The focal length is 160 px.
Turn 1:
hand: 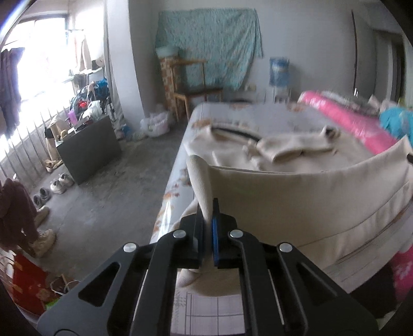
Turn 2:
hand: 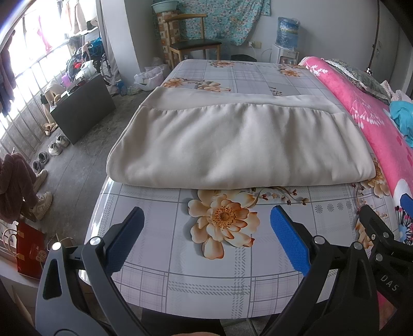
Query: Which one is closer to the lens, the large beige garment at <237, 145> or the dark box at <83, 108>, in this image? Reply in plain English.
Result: Looks like the large beige garment.
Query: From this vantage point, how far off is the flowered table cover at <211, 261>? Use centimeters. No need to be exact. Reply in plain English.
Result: Depth: 17cm.
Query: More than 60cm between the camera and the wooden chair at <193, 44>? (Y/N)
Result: Y.
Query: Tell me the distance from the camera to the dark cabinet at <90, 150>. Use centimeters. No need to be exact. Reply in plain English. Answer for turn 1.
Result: It's roughly 105cm from the lens.
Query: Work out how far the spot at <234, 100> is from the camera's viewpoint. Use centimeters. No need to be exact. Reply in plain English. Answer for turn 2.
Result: It's 29cm away.
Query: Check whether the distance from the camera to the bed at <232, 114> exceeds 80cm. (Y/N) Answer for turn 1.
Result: N.
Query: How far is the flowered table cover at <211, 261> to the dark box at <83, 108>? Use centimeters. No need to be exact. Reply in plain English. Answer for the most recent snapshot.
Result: Somewhere around 144cm.
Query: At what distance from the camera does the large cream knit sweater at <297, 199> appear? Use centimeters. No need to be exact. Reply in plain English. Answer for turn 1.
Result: I'd say 15cm.
